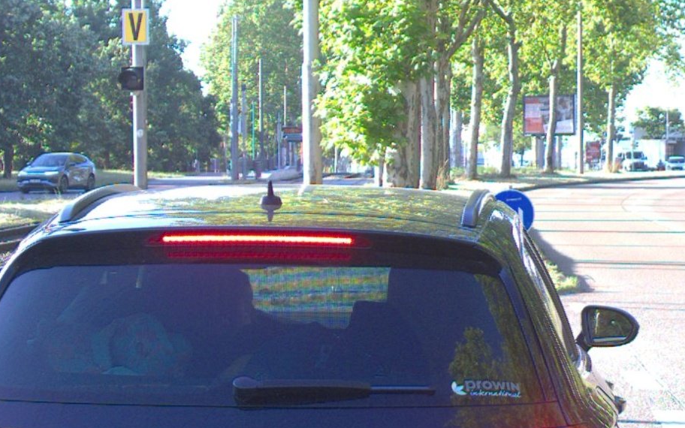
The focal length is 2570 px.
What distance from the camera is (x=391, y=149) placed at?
138 feet

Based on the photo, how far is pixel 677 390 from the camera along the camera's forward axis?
17.1m

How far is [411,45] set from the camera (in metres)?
41.9

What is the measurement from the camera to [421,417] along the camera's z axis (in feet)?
17.9

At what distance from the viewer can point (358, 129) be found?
41562 millimetres

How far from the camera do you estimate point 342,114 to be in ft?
136

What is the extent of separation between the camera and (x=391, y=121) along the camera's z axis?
135 feet

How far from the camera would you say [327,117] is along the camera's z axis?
43.5m
